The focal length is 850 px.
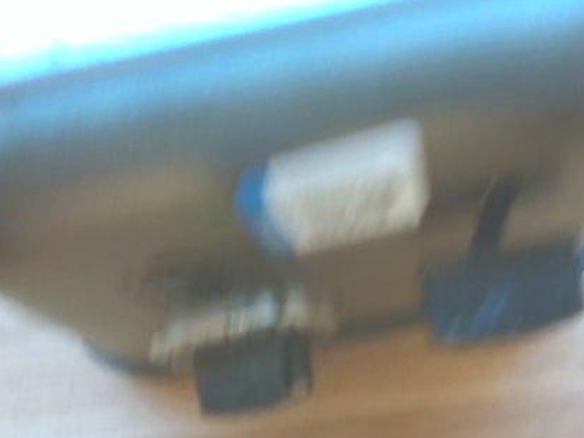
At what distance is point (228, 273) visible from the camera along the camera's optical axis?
0.194 meters

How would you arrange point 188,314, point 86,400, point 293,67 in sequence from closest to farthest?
point 293,67
point 188,314
point 86,400

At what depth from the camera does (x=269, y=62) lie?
14.4 centimetres

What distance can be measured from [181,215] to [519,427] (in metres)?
0.181

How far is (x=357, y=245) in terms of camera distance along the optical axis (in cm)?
18.8

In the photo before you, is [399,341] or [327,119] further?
[399,341]

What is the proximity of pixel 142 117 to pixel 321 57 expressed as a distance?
3.2cm

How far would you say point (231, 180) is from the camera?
0.497ft

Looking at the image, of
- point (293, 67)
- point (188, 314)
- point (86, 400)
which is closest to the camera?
point (293, 67)

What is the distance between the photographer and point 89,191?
0.153 m

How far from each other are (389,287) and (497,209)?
63 millimetres

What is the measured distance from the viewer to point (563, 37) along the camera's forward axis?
0.466ft

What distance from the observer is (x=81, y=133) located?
150mm

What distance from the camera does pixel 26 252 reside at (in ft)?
0.532

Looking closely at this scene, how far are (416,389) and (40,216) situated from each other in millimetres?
177

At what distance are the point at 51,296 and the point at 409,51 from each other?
9.4 centimetres

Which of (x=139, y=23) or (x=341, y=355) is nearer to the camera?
(x=139, y=23)

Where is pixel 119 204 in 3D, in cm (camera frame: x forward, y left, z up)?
(15.5, 3.1, 0.3)

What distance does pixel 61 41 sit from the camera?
0.148 metres

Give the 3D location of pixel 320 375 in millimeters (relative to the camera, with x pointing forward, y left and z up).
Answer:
(303, -10, -55)

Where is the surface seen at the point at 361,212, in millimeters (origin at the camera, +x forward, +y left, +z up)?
(167, -14, 1)

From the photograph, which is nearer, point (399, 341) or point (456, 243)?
point (456, 243)

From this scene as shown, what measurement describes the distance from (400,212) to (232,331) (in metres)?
0.080
